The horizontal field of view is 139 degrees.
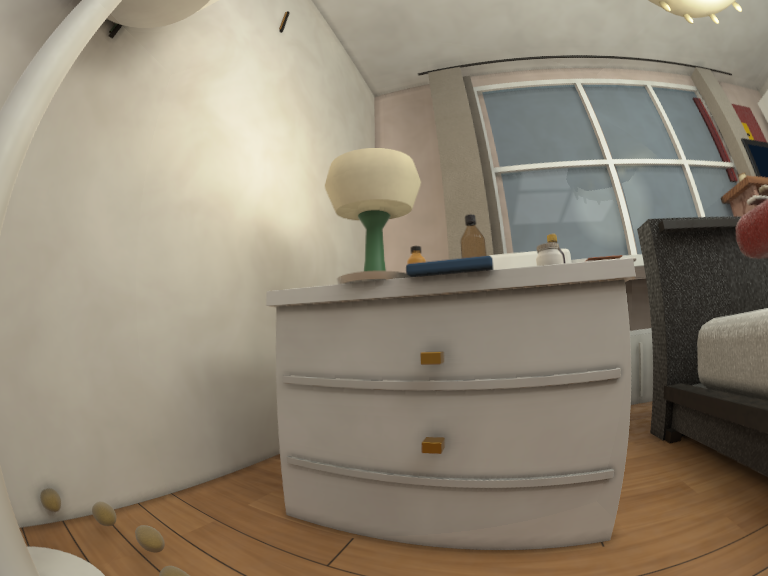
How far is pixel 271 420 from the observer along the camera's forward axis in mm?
1211

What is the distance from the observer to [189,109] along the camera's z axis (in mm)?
869

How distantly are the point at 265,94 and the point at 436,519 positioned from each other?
1786mm

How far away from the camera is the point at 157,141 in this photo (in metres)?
0.76

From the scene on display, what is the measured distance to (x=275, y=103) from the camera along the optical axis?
136.3 centimetres

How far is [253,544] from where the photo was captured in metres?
0.53

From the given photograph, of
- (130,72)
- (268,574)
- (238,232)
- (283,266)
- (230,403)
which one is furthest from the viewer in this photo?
(283,266)

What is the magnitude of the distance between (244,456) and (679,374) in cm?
179.2

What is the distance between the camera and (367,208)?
1.06m

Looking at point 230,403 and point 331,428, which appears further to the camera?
point 230,403

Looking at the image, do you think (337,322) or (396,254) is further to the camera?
(396,254)

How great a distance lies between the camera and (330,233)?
73.46 inches

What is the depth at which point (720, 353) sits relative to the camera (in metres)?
0.59

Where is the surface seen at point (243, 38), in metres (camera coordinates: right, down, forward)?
(-0.679, -1.207, 1.083)

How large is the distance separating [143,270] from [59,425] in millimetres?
507

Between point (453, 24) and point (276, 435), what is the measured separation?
3.10 meters

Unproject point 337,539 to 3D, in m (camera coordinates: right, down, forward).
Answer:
(-0.114, 0.618, 0.598)

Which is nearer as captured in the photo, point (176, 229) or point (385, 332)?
point (385, 332)

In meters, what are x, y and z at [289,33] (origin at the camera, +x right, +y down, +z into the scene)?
(-0.582, -1.568, 1.439)

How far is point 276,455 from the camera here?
1.20 meters

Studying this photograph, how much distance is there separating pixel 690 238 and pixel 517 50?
229.1 cm

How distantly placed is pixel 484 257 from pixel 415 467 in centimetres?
47.1

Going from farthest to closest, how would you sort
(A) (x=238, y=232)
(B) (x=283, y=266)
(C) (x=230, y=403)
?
1. (B) (x=283, y=266)
2. (A) (x=238, y=232)
3. (C) (x=230, y=403)
